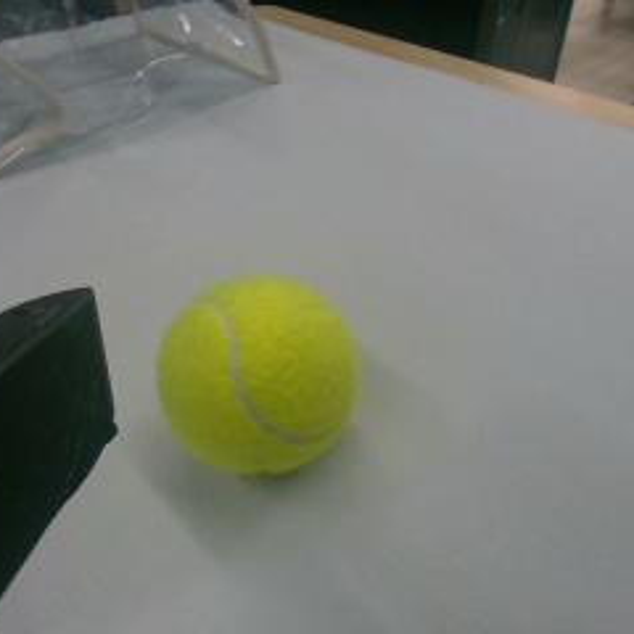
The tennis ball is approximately 6.2 cm in width.
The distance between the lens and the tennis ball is 16.4 cm.
